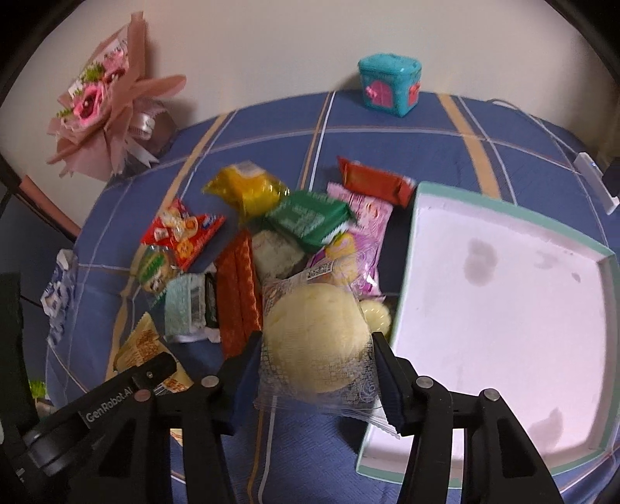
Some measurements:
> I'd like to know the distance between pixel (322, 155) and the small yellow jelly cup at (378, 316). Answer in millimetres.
208
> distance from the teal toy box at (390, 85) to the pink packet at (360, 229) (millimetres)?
241
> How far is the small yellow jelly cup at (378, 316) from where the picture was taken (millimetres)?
144
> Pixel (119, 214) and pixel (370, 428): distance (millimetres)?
521
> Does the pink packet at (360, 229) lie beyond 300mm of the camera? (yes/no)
No.
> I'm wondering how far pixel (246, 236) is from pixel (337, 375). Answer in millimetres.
138
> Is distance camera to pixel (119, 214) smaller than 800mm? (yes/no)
Yes.
